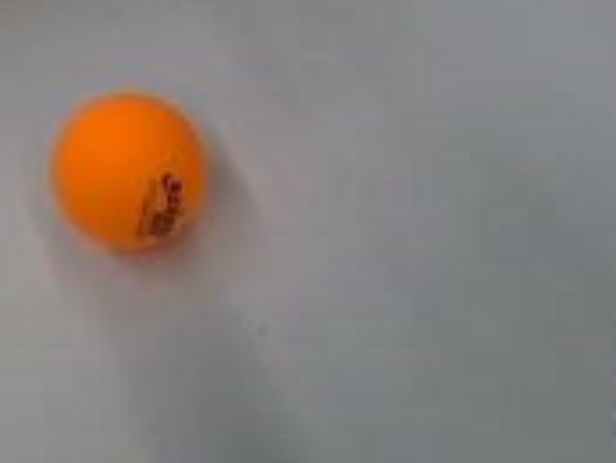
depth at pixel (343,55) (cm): 25
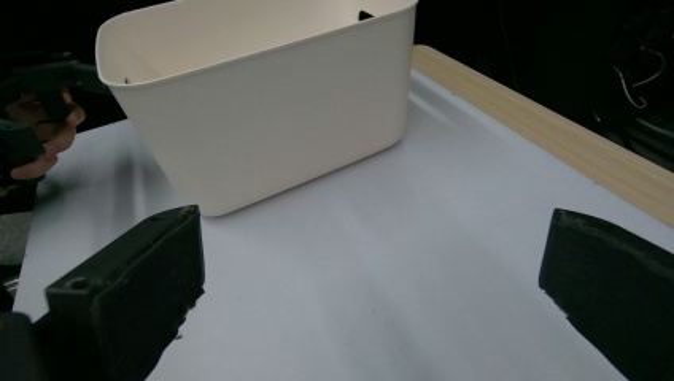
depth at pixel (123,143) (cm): 44
